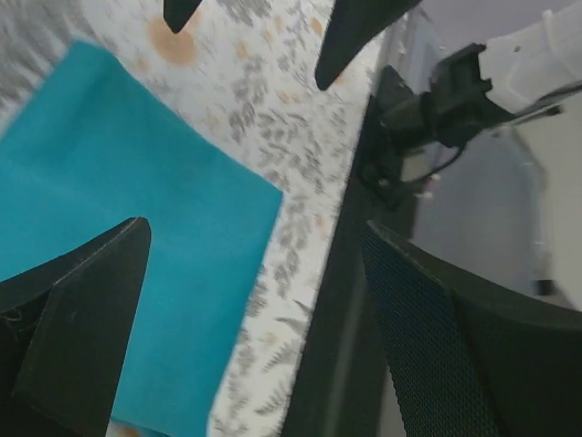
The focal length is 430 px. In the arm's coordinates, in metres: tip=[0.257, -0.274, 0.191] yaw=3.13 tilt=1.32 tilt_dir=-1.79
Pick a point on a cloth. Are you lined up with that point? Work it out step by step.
Cloth: pixel (95, 154)
Spot straight below the gripper: (80, 279)
Offset right in the picture ≈ -0.008 m, after correcting for the viewing angle (in raw pixels, the point is right of the landing spot)
Offset up in the picture ≈ 0.080 m
Picture right, in the arm's axes = (cos(yaw), sin(yaw)) = (cos(3.13), sin(3.13)) = (-1.000, 0.012)
Picture up, in the arm's axes = (-sin(yaw), cos(yaw)) = (-0.012, -1.000)
Move = offset right · picture right + offset up · picture up = -0.008 · (-1.000, 0.012) + 0.080 · (-0.012, -1.000) = (0.007, -0.080) m
Target = tip + move = (0.257, -0.274) + (0.007, -0.080) = (0.264, -0.354) m
Length of the move = √(0.007² + (-0.080)²) = 0.080 m
Lined up (within 0.02 m)? 0.080 ≥ 0.02, so no
